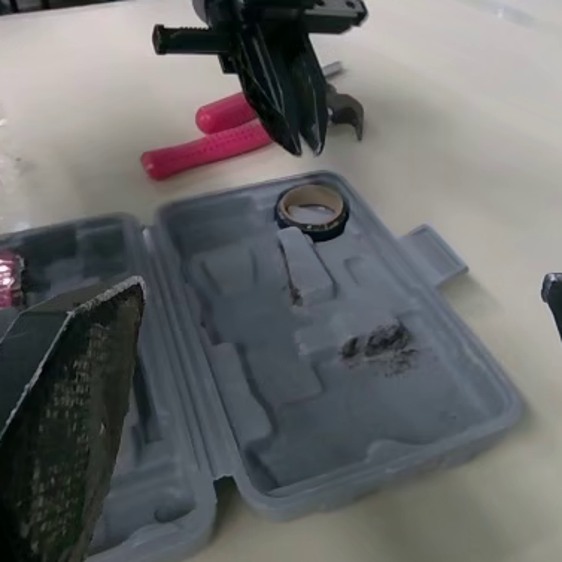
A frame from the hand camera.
open gripper how much for the tape roll near x=307, y=196?
a) 0.087 m
b) 0.041 m
b
